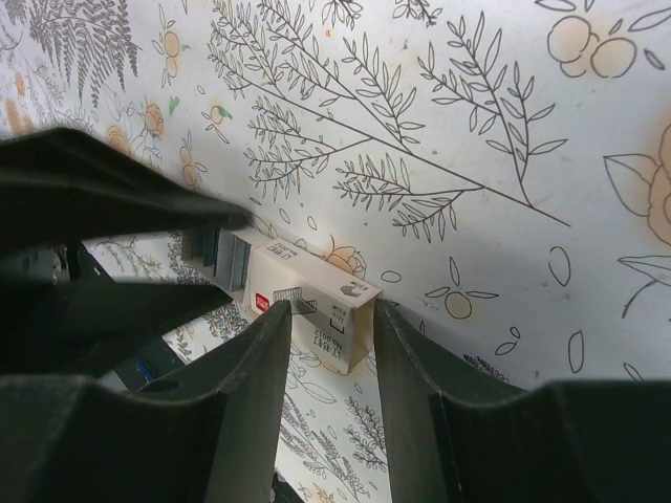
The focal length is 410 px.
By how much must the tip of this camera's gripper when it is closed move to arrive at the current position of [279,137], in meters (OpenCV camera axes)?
(-0.021, -0.066, 0.013)

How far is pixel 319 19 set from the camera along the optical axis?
13.4 cm

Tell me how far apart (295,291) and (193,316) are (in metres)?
0.054

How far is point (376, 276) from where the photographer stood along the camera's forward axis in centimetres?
15.0

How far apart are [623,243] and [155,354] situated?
1.037 ft

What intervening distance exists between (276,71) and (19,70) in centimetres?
31.0

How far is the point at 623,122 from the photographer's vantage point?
91 mm

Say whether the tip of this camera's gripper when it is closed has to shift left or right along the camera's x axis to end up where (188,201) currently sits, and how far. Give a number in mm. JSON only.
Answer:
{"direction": "left", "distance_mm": 56}

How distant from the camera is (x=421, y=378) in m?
0.078

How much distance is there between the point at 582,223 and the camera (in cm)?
10.2

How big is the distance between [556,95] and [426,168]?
3.9 centimetres

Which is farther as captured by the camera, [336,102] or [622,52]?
[336,102]

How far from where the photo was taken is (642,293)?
0.098m

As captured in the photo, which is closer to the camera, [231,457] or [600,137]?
[231,457]

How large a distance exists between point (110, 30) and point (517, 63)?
22.1 cm

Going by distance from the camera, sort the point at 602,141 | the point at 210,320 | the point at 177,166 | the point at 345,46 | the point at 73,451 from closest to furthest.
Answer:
the point at 73,451, the point at 602,141, the point at 345,46, the point at 177,166, the point at 210,320

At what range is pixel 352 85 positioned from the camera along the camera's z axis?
13.3 cm

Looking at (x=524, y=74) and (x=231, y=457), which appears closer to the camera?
(x=231, y=457)

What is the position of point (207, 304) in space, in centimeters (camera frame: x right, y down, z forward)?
(-5.9, 2.2, 18.8)

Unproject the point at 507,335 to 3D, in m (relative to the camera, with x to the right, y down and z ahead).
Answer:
(0.052, 0.024, 0.123)

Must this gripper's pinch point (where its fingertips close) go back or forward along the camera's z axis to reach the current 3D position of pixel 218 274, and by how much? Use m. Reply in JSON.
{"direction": "forward", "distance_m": 0.037}

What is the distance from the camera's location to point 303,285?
15.3 centimetres

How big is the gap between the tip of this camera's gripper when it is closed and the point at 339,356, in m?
0.018

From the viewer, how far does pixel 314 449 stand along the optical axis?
0.209 metres

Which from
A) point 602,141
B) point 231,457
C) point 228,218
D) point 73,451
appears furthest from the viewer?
point 228,218

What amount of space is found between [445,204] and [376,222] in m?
0.027

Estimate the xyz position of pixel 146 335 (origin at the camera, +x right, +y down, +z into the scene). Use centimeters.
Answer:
(-7.5, 3.2, 16.2)
